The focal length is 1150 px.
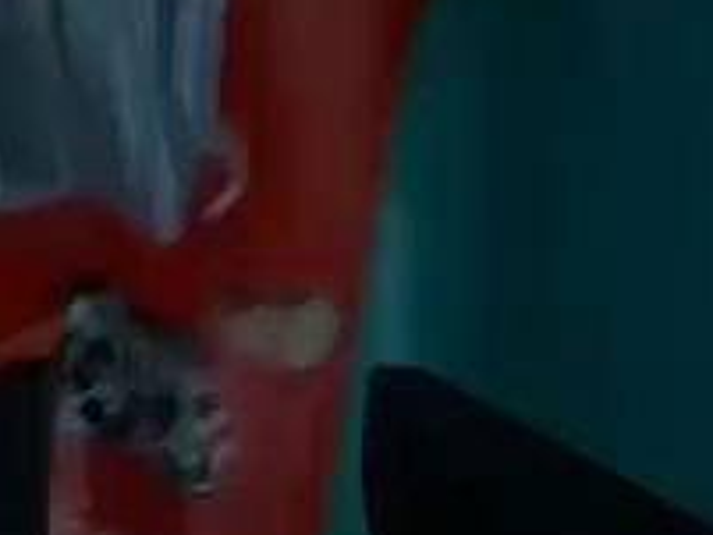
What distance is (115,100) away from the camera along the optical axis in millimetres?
121

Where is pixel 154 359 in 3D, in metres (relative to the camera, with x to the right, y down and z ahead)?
(-0.024, 0.011, 0.132)

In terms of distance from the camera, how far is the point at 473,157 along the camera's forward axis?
17.6 cm

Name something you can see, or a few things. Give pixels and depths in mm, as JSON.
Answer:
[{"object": "teal wall", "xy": [675, 100], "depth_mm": 148}, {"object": "red bag", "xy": [33, 30], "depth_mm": 116}]

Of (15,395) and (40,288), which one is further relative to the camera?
(40,288)

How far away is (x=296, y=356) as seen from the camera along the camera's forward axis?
5.47 inches

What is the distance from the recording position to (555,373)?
17.2 cm

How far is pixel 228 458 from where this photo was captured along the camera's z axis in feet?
0.456

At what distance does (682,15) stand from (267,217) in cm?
5.6

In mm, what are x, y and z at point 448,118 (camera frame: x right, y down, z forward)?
(13, -22, 176)

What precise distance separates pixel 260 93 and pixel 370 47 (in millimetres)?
15

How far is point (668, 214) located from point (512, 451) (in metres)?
0.071

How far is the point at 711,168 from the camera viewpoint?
0.475 ft

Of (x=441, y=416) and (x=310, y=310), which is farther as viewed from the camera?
(x=310, y=310)

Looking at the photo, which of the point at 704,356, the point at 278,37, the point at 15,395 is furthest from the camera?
the point at 704,356

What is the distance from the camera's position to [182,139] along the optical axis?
0.409 feet

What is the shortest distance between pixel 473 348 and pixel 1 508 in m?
0.115

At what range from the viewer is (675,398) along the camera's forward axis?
154 mm
